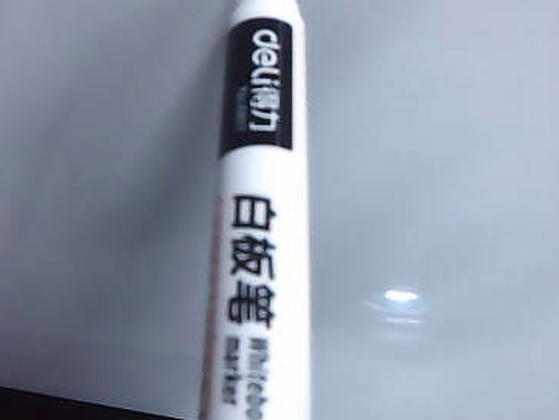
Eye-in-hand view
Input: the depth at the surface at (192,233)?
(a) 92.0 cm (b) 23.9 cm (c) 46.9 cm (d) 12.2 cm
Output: (b) 23.9 cm
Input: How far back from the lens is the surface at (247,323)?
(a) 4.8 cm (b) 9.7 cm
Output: (b) 9.7 cm
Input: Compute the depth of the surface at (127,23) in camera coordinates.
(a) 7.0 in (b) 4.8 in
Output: (a) 7.0 in
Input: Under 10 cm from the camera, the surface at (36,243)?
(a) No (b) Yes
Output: (a) No
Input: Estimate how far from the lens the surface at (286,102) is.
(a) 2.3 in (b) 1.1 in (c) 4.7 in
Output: (c) 4.7 in
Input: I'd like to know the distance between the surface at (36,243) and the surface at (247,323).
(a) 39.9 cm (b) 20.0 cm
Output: (b) 20.0 cm
